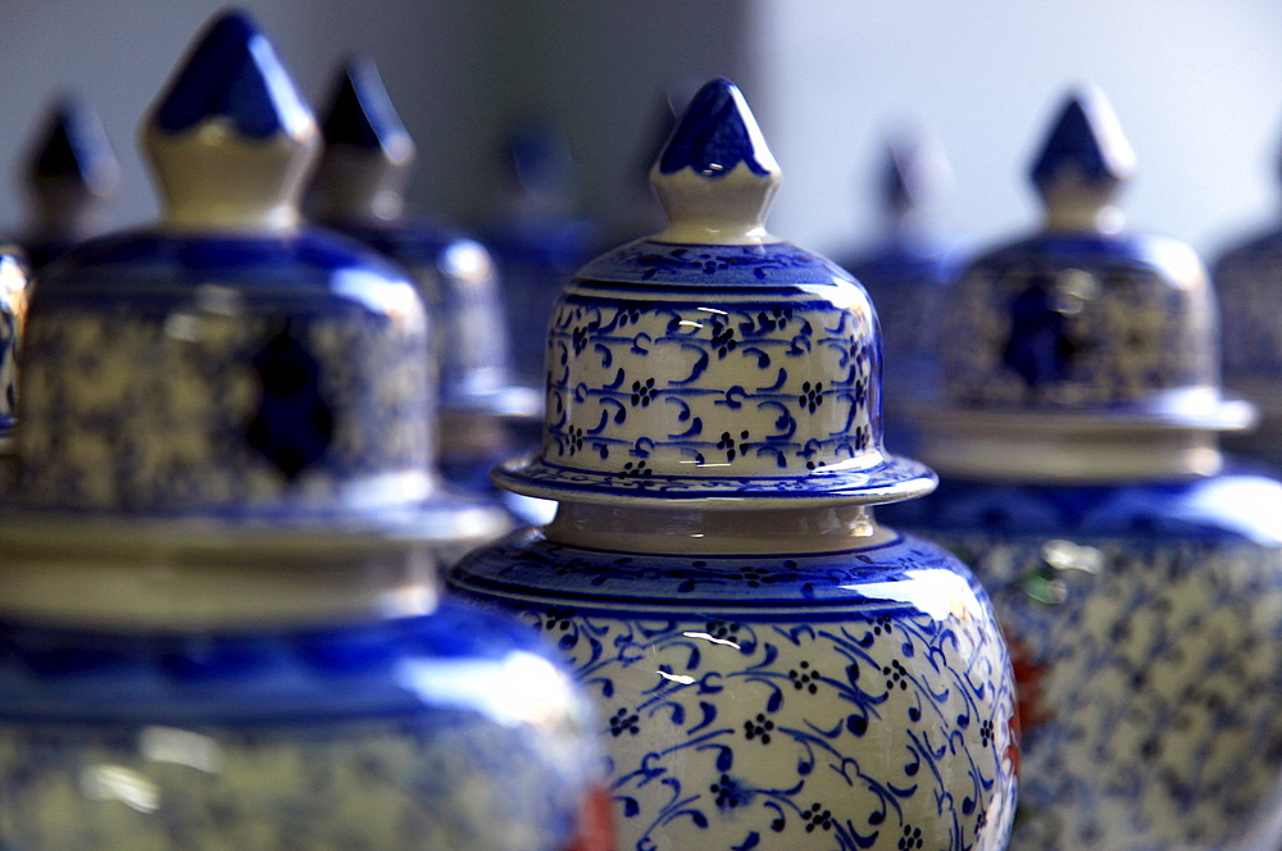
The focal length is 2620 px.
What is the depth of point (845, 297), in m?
0.734
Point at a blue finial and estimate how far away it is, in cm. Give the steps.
Position in the image: (235, 83)
Endpoints: (177, 73), (310, 112)
Apparent size = sqrt((310 - 177)^2 + (112 - 73)^2) = 139 px
Physical size: about 3.3 cm
Distance from the camera = focal length * physical size / apparent size = 2620 * 3.3 / 139 = 62.2 cm
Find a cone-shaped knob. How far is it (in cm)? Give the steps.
Position in the image: (231, 133)
Endpoints: (226, 228), (236, 10)
Apparent size = sqrt((236 - 226)^2 + (228 - 10)^2) = 218 px
Physical size: about 5.1 cm
Distance from the camera = focal length * physical size / apparent size = 2620 * 5.1 / 218 = 61.3 cm
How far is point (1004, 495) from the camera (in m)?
0.891
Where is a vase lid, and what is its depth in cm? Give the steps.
Position in the image: (227, 333)
Endpoints: (223, 14), (231, 522)
Apparent size = sqrt((231 - 223)^2 + (522 - 14)^2) = 508 px
Physical size: about 11.8 cm
Distance from the camera = focal length * physical size / apparent size = 2620 * 11.8 / 508 = 60.9 cm
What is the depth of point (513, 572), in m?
0.737
